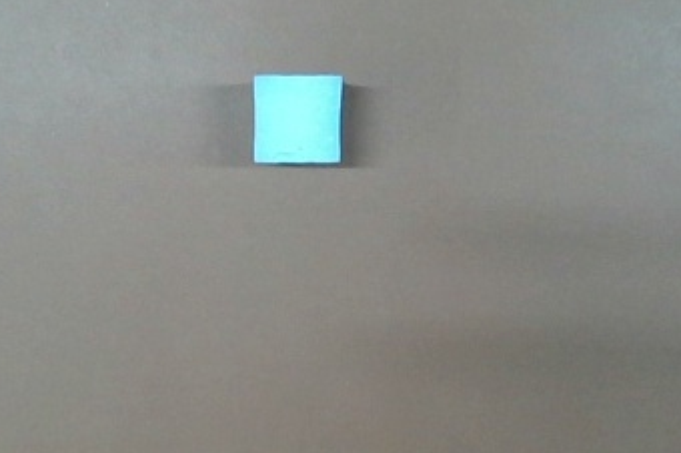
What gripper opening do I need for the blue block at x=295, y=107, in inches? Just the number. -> 2
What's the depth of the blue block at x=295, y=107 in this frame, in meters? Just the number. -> 0.53
